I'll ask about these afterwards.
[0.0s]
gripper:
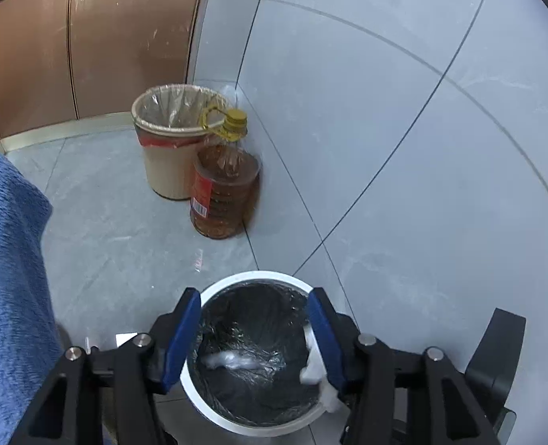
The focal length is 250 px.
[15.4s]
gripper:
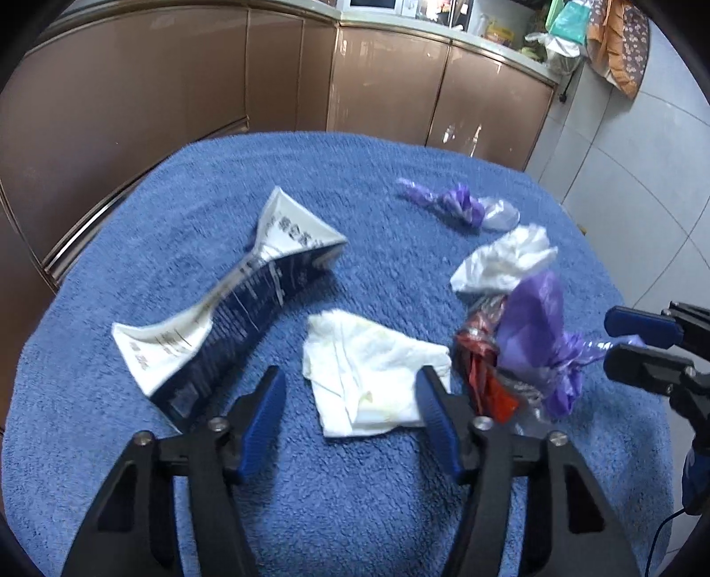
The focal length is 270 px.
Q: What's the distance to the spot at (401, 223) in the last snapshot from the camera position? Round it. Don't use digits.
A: Twenty-one centimetres
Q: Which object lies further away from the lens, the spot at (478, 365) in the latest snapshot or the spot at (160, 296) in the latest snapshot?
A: The spot at (160, 296) in the latest snapshot
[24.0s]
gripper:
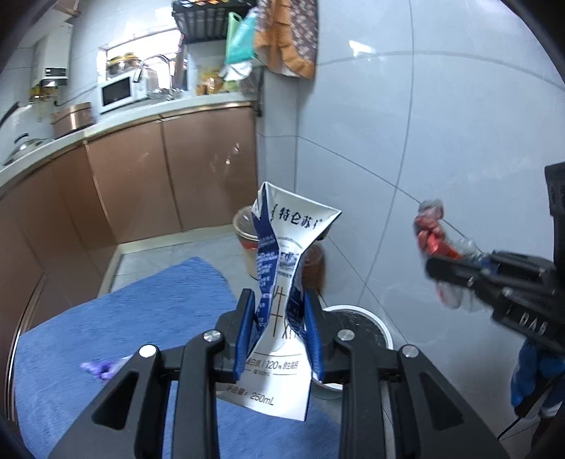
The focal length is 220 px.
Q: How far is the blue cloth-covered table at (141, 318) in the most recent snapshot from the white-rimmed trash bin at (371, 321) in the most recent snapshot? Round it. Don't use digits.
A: Fifty-six centimetres
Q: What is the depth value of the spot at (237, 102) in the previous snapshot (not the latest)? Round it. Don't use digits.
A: Forty-eight centimetres
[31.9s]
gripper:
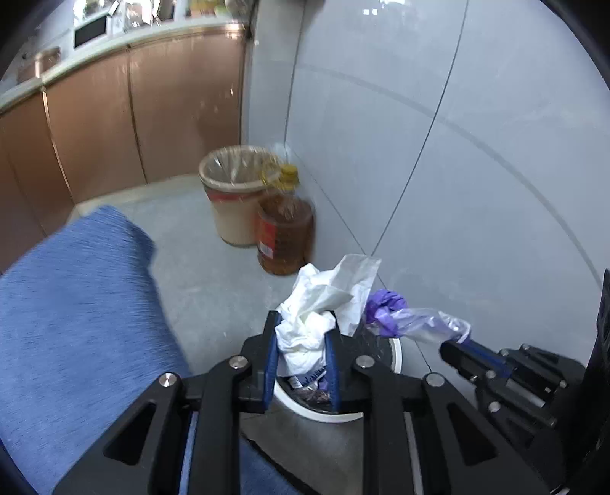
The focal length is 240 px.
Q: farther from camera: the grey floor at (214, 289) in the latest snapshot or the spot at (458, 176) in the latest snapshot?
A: The grey floor at (214, 289) in the latest snapshot
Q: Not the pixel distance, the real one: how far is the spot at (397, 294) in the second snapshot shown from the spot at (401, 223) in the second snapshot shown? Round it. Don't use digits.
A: Eight centimetres
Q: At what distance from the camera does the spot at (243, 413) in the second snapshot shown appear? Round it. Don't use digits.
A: Eight centimetres
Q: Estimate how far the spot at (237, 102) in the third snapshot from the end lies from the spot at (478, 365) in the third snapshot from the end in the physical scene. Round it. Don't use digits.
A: Sixty-nine centimetres
